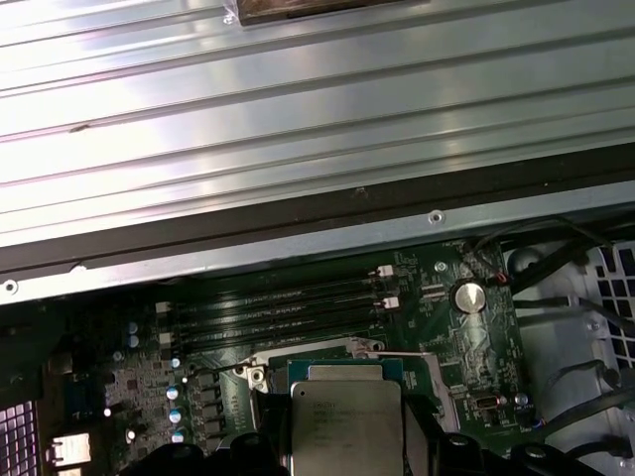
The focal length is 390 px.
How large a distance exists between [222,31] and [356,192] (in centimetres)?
25.6

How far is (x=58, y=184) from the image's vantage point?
30.6cm

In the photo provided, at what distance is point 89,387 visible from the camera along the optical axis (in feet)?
0.87

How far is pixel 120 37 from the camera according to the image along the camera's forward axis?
12.38 inches

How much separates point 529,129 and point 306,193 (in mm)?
175

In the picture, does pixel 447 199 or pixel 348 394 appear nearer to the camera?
pixel 447 199

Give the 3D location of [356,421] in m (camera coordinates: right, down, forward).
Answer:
(0.015, 0.067, 0.147)

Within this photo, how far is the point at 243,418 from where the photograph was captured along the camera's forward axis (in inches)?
10.26

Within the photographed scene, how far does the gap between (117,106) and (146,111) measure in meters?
0.02

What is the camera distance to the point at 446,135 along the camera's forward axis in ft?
0.96

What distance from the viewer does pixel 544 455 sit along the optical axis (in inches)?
3.69

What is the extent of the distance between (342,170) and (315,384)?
183 millimetres

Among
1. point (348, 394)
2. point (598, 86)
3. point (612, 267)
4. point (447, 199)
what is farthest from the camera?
point (598, 86)

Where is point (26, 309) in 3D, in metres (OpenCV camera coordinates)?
(-0.149, 0.034, 0.200)

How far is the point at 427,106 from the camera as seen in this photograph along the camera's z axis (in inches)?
11.65

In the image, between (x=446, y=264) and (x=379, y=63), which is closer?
(x=446, y=264)

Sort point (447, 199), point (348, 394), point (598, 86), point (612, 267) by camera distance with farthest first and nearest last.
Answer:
point (598, 86)
point (612, 267)
point (348, 394)
point (447, 199)

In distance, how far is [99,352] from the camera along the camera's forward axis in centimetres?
26.9

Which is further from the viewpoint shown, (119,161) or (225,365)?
(119,161)

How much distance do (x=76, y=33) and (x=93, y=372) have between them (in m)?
0.27

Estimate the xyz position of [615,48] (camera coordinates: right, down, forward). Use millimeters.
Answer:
(227, -149, 295)

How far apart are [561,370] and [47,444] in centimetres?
33.6

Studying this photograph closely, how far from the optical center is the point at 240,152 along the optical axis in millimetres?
300
